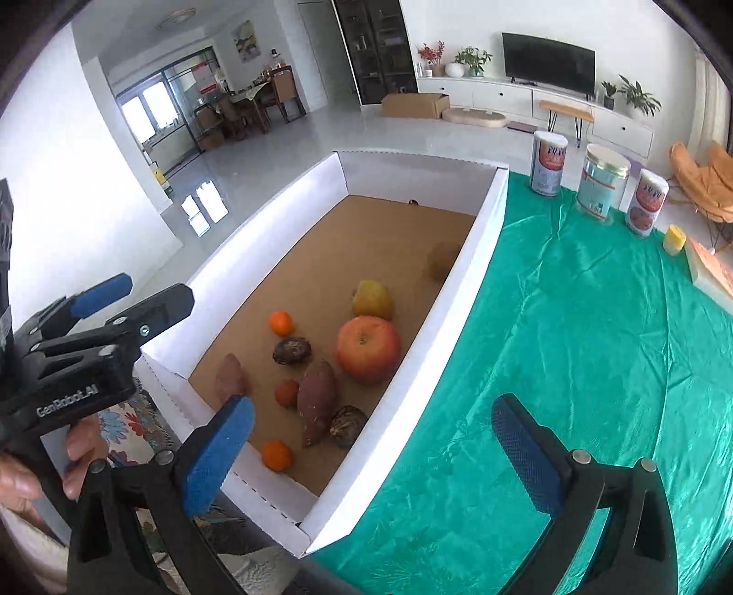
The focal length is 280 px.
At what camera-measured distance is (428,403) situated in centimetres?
27.2

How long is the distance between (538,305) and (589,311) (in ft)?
0.25

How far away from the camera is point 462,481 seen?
22.0 centimetres

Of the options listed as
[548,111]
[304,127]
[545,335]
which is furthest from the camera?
[304,127]

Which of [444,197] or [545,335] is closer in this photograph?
[545,335]

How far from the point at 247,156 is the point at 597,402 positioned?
11.585 ft

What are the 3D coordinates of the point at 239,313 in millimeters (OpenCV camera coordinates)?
(-197, -2, 392)

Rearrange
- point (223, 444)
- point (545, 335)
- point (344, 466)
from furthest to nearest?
1. point (545, 335)
2. point (344, 466)
3. point (223, 444)

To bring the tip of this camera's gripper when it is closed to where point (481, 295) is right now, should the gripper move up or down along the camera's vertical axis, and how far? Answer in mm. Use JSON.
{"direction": "up", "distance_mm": 61}

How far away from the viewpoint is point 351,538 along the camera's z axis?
20.4cm

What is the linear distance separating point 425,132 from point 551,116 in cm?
120.8

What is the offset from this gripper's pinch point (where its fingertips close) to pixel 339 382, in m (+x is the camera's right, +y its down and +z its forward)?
(-0.036, 0.036, 0.168)

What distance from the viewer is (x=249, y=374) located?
12.83 inches

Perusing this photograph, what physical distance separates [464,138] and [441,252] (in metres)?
2.12

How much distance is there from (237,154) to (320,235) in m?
3.47

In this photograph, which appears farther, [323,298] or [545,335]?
[323,298]

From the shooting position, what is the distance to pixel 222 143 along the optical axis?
145.16 inches

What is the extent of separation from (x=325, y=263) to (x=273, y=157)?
262.1 cm

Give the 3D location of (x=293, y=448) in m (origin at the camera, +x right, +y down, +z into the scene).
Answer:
(-0.081, 0.138, 0.262)

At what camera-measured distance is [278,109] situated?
3.23 metres

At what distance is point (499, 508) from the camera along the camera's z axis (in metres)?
0.20

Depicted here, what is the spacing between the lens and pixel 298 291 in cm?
39.2

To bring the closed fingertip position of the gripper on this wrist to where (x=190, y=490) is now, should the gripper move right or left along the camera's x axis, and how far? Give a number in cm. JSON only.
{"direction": "left", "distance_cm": 5.2}

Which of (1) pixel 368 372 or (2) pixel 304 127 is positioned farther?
(2) pixel 304 127

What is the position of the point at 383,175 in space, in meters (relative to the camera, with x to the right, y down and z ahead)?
(0.021, -0.242, 0.443)

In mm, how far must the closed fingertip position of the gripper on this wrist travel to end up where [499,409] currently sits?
58

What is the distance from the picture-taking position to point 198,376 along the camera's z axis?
34.0 cm
